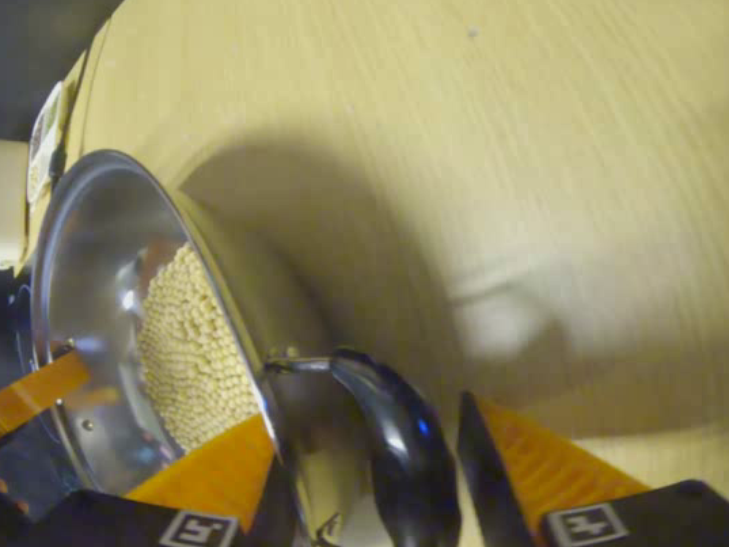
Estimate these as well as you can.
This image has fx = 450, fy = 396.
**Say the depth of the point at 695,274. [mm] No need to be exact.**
Approximately 109 mm.

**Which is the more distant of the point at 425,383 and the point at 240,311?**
That's the point at 425,383.

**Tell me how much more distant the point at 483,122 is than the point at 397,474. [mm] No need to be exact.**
The point at 483,122 is 54 mm farther back.

